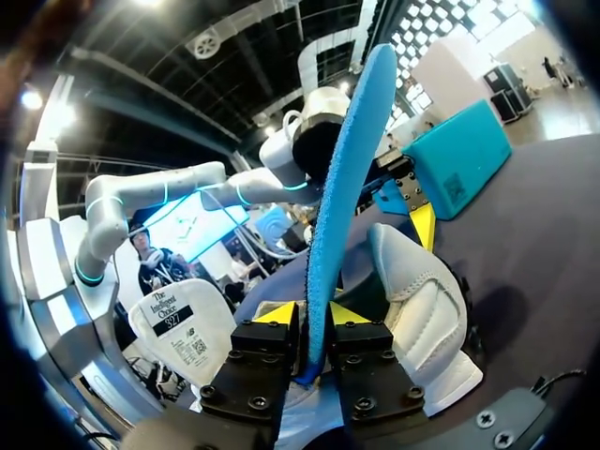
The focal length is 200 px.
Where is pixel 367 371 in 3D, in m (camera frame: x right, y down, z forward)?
(0.020, 0.052, 0.057)

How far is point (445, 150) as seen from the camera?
25.7cm

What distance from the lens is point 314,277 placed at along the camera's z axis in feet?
0.30

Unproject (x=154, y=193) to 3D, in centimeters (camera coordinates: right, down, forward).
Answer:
(-45.2, -10.5, 42.0)

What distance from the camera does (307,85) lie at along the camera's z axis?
522.6cm

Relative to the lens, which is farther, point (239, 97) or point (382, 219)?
point (239, 97)

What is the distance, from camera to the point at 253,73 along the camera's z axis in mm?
4030

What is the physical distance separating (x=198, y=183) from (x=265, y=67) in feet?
18.68

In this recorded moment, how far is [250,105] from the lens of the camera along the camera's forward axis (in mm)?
5312

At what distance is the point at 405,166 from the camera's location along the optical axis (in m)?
0.17

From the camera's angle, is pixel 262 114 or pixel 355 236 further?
pixel 262 114

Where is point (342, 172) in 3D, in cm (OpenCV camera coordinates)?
(1.2, -2.4, 8.0)

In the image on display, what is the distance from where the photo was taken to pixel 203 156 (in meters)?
5.77

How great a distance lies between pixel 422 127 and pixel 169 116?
7.74 meters

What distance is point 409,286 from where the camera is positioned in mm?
91

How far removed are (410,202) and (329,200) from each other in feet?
0.34

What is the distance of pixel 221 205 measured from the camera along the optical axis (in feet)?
1.84

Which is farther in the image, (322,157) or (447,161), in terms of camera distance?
(447,161)

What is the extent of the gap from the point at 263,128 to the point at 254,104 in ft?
4.13

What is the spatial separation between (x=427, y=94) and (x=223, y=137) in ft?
22.67

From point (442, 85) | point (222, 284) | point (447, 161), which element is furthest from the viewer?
point (442, 85)

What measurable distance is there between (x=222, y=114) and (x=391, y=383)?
22.390 feet

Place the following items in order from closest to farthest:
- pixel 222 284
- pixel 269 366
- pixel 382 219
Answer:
pixel 269 366 → pixel 382 219 → pixel 222 284
